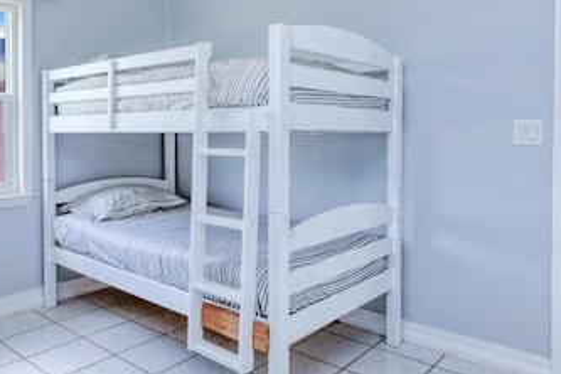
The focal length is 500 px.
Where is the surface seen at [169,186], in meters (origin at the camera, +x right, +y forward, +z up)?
(-0.85, 3.78, 0.01)

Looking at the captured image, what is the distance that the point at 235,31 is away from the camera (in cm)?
338

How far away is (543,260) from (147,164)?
8.69 feet

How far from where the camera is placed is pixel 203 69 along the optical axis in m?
2.14

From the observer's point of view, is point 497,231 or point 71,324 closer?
point 497,231

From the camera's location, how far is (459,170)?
255 centimetres

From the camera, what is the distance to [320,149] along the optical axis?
301cm

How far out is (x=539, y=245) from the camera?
2365 millimetres

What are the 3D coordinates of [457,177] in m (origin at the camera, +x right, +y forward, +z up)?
(0.86, 2.55, 0.05)

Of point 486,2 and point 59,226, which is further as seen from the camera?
point 59,226

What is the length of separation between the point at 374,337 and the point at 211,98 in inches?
62.9

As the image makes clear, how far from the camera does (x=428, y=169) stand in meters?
2.64

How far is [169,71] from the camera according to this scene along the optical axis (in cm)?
235

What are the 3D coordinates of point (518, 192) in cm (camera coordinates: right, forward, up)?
(108, 240, -2)

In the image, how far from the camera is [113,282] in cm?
268

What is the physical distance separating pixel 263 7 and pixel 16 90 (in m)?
1.66

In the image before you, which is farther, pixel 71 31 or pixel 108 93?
pixel 71 31

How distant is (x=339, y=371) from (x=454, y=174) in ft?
3.62

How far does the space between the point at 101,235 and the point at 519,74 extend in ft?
7.43

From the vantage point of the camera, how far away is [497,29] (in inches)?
94.0

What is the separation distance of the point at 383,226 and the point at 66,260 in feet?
6.19
